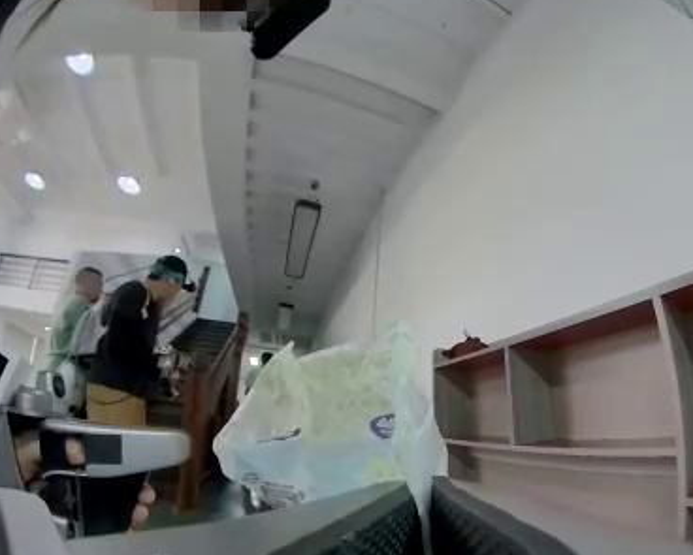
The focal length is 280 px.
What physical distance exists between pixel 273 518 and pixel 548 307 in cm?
74.4

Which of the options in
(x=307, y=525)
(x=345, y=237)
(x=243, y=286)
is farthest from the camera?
(x=243, y=286)

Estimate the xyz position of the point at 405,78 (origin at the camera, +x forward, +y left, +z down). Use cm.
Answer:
(157.3, -28.7, -121.1)

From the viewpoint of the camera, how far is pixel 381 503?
7.4 centimetres

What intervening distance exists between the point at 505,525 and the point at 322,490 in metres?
0.093

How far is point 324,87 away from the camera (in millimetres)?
1801

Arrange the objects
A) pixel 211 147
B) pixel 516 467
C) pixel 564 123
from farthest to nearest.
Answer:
1. pixel 211 147
2. pixel 564 123
3. pixel 516 467

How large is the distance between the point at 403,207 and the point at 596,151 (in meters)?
1.468

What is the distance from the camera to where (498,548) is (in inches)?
1.87

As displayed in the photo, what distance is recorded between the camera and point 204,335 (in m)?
5.031

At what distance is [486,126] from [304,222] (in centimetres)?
187.9

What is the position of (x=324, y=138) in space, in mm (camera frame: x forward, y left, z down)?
(2177, 194, -1057)

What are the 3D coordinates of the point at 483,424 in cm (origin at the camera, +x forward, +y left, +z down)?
(70.2, -39.5, 43.6)

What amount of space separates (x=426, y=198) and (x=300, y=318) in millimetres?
4105

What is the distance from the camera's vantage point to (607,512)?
0.270 metres

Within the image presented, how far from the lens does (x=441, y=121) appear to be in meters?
1.687

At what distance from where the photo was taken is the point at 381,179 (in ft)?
8.140

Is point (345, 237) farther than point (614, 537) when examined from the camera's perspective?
Yes

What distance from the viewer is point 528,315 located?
2.151 ft

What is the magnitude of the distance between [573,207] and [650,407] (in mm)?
518

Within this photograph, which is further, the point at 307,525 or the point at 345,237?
the point at 345,237

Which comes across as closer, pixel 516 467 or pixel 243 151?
pixel 516 467

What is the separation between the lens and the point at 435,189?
1.503m
